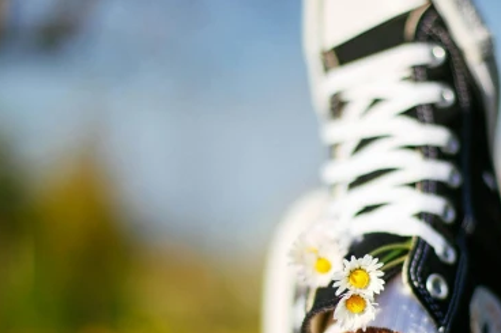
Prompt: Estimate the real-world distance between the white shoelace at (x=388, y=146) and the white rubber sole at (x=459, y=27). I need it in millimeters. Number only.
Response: 69

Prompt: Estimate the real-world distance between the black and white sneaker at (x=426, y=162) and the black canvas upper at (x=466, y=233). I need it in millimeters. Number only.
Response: 40

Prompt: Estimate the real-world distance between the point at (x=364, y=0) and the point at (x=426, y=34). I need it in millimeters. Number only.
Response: 39

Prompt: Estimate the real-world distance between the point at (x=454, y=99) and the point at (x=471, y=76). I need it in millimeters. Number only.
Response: 17

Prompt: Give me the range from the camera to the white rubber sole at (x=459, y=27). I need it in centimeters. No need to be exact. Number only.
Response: 51

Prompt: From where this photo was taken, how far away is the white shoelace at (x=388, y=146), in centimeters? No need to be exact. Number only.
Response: 49

